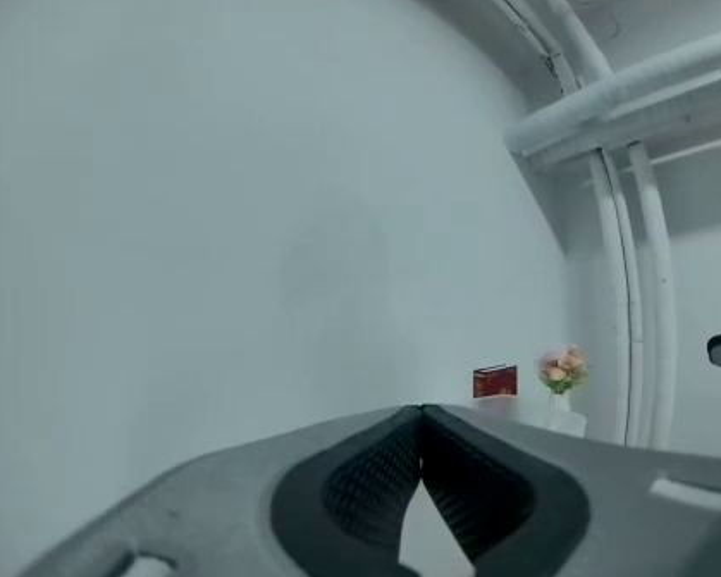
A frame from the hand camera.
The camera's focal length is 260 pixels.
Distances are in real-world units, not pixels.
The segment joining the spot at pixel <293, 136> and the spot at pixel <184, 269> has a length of 355 millimeters.
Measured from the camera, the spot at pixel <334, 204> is 574 millimeters away.
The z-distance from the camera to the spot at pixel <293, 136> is 546 millimeters.
